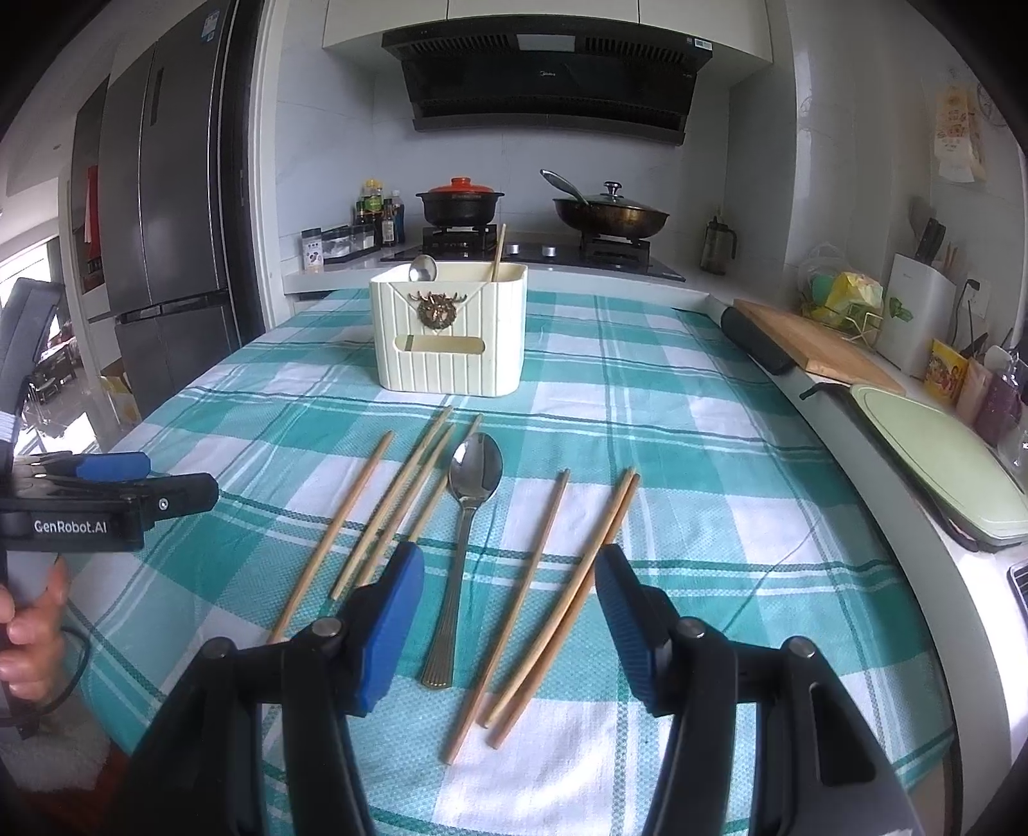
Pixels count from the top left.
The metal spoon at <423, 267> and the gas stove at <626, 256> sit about 27.3in from each other.
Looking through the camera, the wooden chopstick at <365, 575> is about 8.8in away.
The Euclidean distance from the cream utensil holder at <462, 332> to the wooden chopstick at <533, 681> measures 12.6in.
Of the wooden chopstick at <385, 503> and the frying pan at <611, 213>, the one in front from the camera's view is the wooden chopstick.
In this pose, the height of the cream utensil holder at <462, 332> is 4.8in.
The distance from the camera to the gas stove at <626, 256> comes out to 36.7in.
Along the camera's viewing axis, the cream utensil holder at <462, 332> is 15.2in out.
